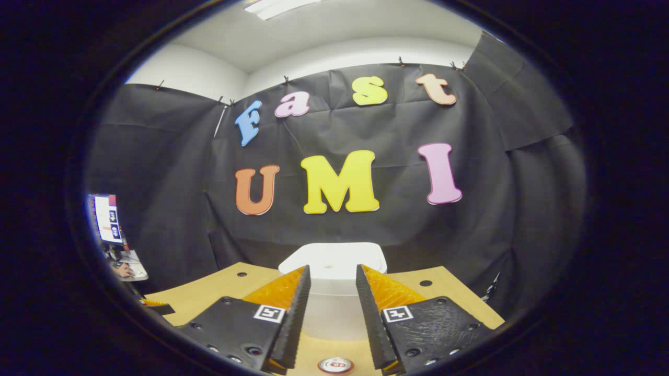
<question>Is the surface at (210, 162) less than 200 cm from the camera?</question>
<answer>yes</answer>
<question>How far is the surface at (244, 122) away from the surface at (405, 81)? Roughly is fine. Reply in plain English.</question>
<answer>The distance is about 107 cm.</answer>
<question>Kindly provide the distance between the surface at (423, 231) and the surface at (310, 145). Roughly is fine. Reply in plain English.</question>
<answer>The distance is about 71 cm.</answer>
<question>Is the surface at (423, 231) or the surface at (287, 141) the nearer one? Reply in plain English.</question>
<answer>It looks like the surface at (423, 231) is nearer.</answer>
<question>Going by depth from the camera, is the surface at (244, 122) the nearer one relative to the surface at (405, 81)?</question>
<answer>no</answer>
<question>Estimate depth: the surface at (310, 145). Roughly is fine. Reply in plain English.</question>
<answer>Somewhere near 81 cm.</answer>
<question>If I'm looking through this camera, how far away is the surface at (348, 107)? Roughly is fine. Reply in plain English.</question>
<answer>I'd say 79 cm.</answer>
